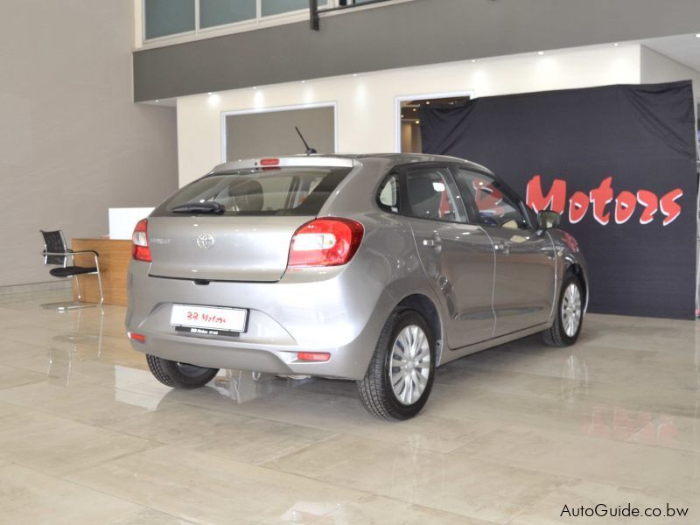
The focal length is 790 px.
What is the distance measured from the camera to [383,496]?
2.98 m

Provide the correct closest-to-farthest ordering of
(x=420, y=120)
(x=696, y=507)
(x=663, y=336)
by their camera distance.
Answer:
1. (x=696, y=507)
2. (x=663, y=336)
3. (x=420, y=120)

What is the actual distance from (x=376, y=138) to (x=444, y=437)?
23.5 ft

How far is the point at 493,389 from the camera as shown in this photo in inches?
186

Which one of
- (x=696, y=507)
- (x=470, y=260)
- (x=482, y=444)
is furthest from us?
(x=470, y=260)

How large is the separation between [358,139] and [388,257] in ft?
22.9

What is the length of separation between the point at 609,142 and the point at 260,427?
18.6 ft

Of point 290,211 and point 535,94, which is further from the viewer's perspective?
point 535,94

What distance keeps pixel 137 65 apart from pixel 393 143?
5198 mm

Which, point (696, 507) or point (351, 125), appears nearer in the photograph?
point (696, 507)

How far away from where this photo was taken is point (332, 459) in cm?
344

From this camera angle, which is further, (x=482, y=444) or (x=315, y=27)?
(x=315, y=27)

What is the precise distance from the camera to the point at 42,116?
11805 millimetres

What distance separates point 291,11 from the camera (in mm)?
11000

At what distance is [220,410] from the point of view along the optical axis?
4.30m

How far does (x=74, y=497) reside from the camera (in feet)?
9.86

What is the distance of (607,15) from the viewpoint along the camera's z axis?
8.16 meters

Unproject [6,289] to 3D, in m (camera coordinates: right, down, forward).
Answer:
(-4.93, 0.38, 11.34)

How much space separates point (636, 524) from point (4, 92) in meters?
10.9

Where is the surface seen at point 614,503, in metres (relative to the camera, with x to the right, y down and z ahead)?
(0.97, 0.88, 2.90)

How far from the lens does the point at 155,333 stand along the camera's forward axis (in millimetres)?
4062

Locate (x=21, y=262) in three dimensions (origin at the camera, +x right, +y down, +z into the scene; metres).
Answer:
(-4.81, 0.01, 11.55)

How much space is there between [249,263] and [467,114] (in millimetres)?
5971
